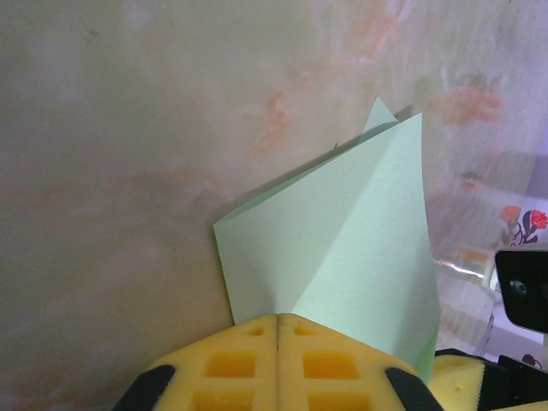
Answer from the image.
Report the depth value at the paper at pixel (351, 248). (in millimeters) The paper at pixel (351, 248) sits about 116 mm away.
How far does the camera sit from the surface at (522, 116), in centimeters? I'd say 31.9 cm.
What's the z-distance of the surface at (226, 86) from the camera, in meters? I'd say 0.065 m.
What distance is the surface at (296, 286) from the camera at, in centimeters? 9.9 cm or so.
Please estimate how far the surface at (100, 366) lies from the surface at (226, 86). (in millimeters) About 57 mm apart.
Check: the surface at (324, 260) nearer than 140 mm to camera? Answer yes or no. Yes.
